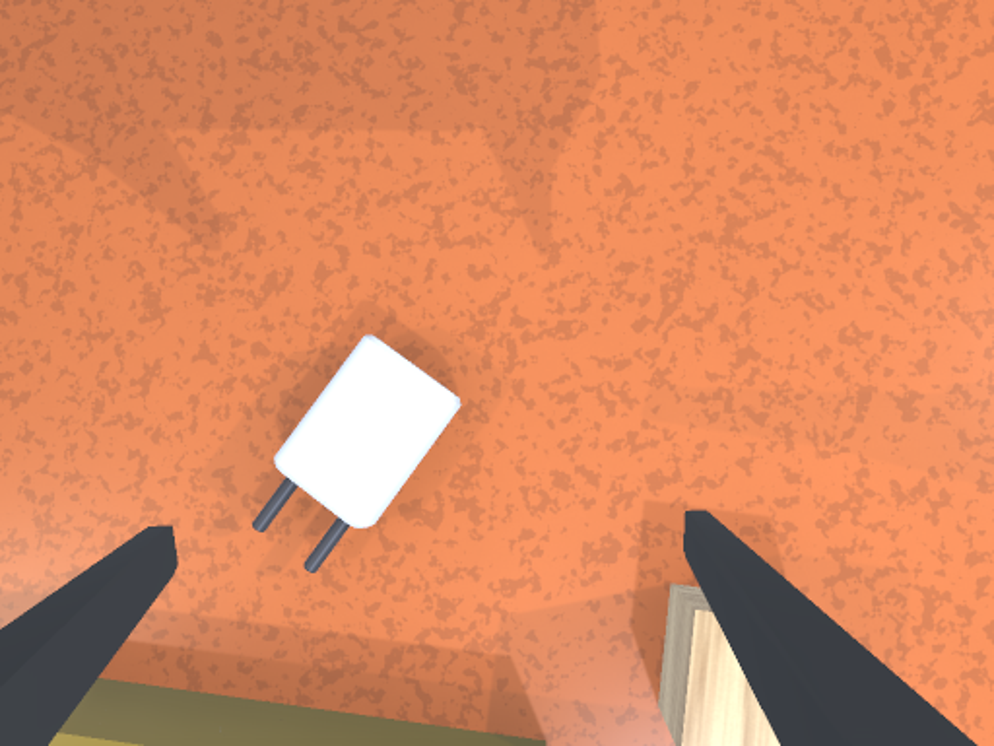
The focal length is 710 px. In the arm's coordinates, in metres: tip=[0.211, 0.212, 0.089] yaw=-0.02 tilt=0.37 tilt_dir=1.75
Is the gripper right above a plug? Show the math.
Plug: pixel (360, 440)
Going straight down, the gripper lands at: (483, 497)
Error right in the image ≈ -0.031 m
Error up in the image ≈ 0.017 m
Image right, in the arm's axes = (cos(yaw), sin(yaw)) = (cos(-0.02), sin(-0.02)) = (1.000, -0.020)
Image up, in the arm's axes = (-sin(yaw), cos(yaw)) = (0.020, 1.000)
Move = error right × image right + error up × image up = -0.031 × (1.000, -0.020) + 0.017 × (0.020, 1.000) = (-0.031, 0.018) m
New position = tip + move = (0.211, 0.212) + (-0.031, 0.018) = (0.180, 0.230) m
Distance to move = √((-0.031)² + 0.018²) = 0.036 m
Lined up (within 0.02 m)? 0.036 ≥ 0.02, so no
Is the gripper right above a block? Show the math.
Block: pixel (705, 680)
Going straight down, the gripper lands at: (483, 497)
Error right in the image ≈ 0.055 m
Error up in the image ≈ -0.042 m
Image right, in the arm's axes = (cos(yaw), sin(yaw)) = (cos(-0.02), sin(-0.02)) = (1.000, -0.020)
Image up, in the arm's axes = (-sin(yaw), cos(yaw)) = (0.020, 1.000)
Move = error right × image right + error up × image up = 0.055 × (1.000, -0.020) + (-0.042) × (0.020, 1.000) = (0.054, -0.043) m
New position = tip + move = (0.211, 0.212) + (0.054, -0.043) = (0.265, 0.169) m
Distance to move = √(0.054² + (-0.043)²) = 0.069 m
Lined up (within 0.02 m)? 0.069 ≥ 0.02, so no
